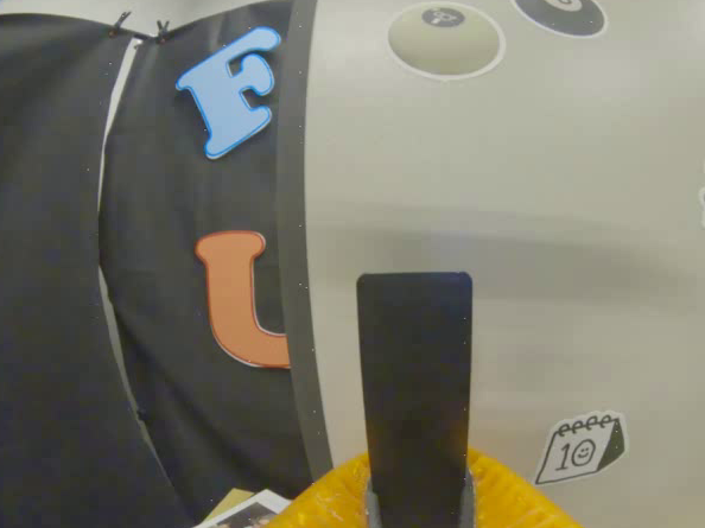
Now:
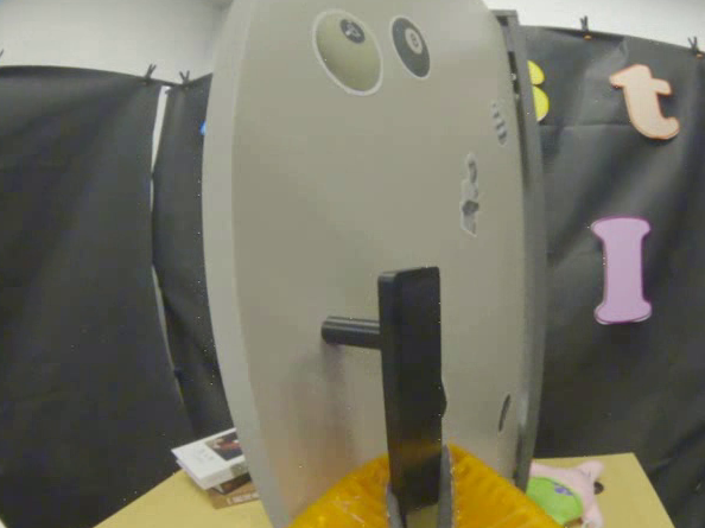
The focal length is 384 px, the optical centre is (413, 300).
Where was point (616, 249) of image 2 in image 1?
hidden
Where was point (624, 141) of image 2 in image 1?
hidden
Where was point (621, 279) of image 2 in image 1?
hidden
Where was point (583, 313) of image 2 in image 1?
hidden
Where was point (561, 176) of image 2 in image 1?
hidden
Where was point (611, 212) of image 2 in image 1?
hidden
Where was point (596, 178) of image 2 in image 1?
hidden
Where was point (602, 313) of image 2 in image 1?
hidden
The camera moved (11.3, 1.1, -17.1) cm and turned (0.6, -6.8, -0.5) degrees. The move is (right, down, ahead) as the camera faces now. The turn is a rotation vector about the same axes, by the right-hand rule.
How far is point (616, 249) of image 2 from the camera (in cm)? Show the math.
Same point in image 1: hidden, so can't triangulate
Depth by eye ≈ 77.9 cm
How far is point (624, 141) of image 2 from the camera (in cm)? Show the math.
Same point in image 1: hidden, so can't triangulate
Depth by eye ≈ 73.5 cm
